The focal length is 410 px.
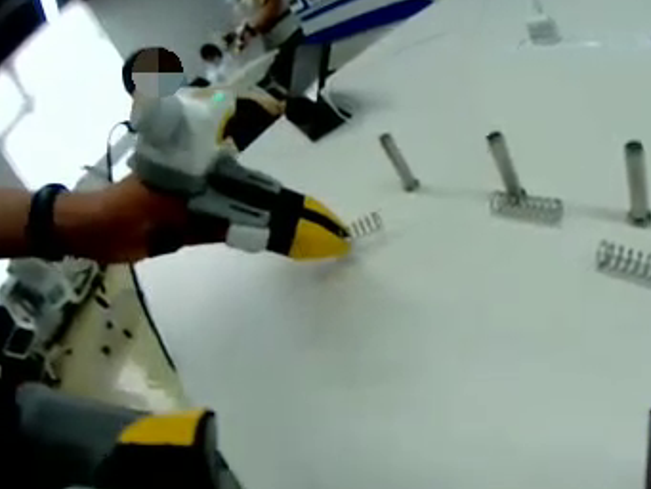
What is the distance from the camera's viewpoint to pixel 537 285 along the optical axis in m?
0.21

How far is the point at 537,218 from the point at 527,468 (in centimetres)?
16.9

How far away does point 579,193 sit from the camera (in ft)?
0.77

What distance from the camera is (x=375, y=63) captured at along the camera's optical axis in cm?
74.2

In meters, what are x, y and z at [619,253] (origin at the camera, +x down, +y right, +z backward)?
(0.006, 0.161, -0.179)

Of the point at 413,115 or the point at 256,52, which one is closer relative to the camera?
the point at 413,115

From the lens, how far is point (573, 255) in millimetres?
208

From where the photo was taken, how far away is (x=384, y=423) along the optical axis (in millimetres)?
213

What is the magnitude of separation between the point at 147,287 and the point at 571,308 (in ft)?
1.91

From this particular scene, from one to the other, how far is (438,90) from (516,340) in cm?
38.7

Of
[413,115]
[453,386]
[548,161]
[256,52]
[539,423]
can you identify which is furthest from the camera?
[256,52]

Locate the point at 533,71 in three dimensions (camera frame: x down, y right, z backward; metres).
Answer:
(-0.205, 0.233, -0.389)

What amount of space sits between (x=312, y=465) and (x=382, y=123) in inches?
16.22

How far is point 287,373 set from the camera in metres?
0.29

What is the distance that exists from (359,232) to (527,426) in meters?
0.23

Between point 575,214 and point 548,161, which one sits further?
point 548,161

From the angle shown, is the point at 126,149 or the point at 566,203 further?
the point at 126,149

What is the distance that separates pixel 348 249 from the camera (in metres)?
0.32

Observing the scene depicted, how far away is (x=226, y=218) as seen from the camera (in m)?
0.28

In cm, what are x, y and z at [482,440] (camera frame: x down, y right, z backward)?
(10.0, 7.2, -17.2)

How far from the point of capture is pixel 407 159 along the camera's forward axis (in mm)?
399

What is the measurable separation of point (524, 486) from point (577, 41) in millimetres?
504

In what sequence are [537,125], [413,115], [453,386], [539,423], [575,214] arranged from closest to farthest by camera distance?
[539,423] → [453,386] → [575,214] → [537,125] → [413,115]
